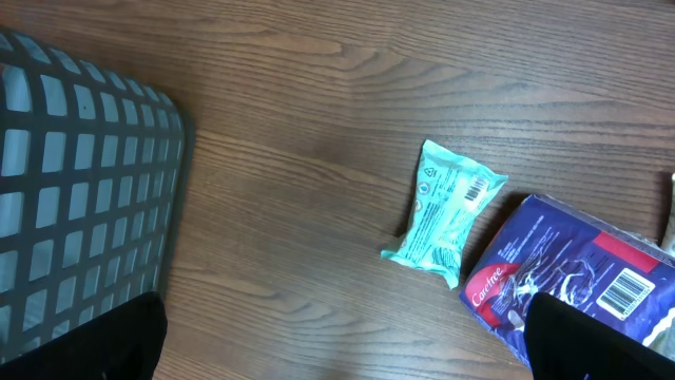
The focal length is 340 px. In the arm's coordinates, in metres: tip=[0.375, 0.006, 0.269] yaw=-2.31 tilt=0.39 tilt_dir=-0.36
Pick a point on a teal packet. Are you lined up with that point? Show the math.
Teal packet: at (458, 186)
Where the gripper would land: (377, 199)
Offset right in the image ≈ 0.077 m
Offset up in the image ≈ 0.018 m
Image right, in the arm's axes = (cos(yaw), sin(yaw)) = (cos(-2.31), sin(-2.31)) = (-0.674, -0.739)
Image up, in the arm's axes = (-sin(yaw), cos(yaw)) = (0.739, -0.674)
Move = offset right * image right + offset up * image up = 0.077 * (-0.674, -0.739) + 0.018 * (0.739, -0.674) = (-0.039, -0.069) m
New position = tip + move = (0.375, 0.006) + (-0.039, -0.069) = (0.336, -0.063) m
Length of the move = sqrt((-0.039)^2 + (-0.069)^2) = 0.079 m
Lined up (within 0.02 m)? 0.079 >= 0.02, so no
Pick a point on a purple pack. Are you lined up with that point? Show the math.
Purple pack: at (559, 253)
Where the gripper would land: (377, 199)
Offset right in the image ≈ 0.147 m
Offset up in the image ≈ -0.031 m
Image right, in the arm's axes = (cos(yaw), sin(yaw)) = (cos(-2.31), sin(-2.31)) = (-0.674, -0.739)
Image up, in the arm's axes = (-sin(yaw), cos(yaw)) = (0.739, -0.674)
Move = offset right * image right + offset up * image up = 0.147 * (-0.674, -0.739) + (-0.031) * (0.739, -0.674) = (-0.122, -0.088) m
New position = tip + move = (0.375, 0.006) + (-0.122, -0.088) = (0.253, -0.082) m
Length of the move = sqrt((-0.122)^2 + (-0.088)^2) = 0.150 m
Lined up (within 0.02 m)? 0.150 >= 0.02, so no
